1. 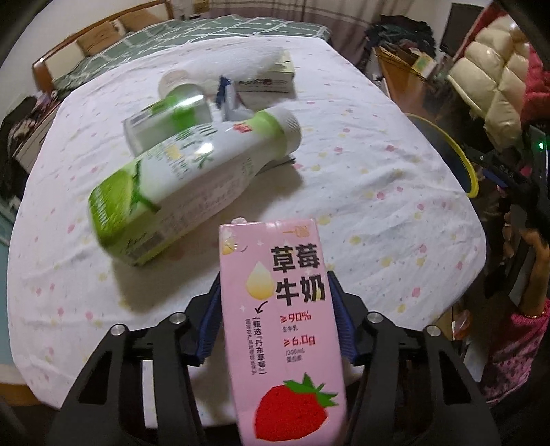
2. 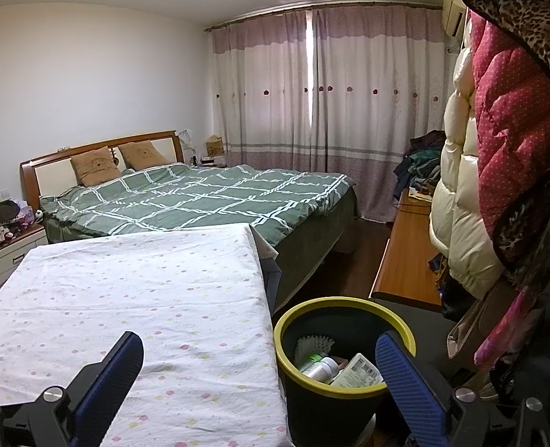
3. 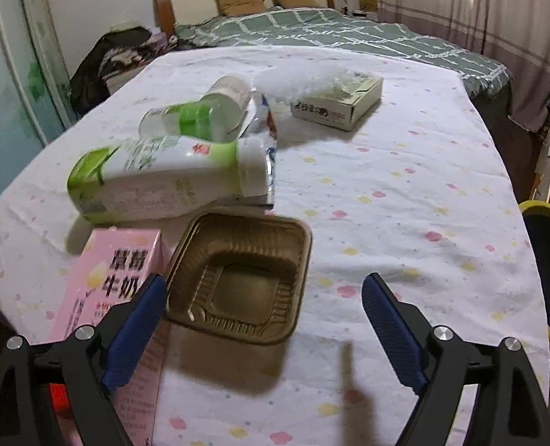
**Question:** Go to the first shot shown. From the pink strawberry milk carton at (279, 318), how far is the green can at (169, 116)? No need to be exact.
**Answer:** They're about 16 cm apart.

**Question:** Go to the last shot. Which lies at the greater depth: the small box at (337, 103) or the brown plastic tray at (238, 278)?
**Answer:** The more distant is the small box.

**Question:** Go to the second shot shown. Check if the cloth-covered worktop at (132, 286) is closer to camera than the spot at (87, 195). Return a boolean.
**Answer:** true

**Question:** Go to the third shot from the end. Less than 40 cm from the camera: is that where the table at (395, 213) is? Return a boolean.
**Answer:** true

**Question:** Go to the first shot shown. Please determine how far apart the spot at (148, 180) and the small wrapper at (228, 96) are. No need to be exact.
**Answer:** The distance is about 14 cm.

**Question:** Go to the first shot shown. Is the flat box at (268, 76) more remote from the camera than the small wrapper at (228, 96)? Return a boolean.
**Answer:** true

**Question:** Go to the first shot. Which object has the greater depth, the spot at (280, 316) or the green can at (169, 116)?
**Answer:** Farther: the green can at (169, 116)

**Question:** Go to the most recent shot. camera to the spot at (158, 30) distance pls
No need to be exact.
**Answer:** Its depth is about 173 cm.

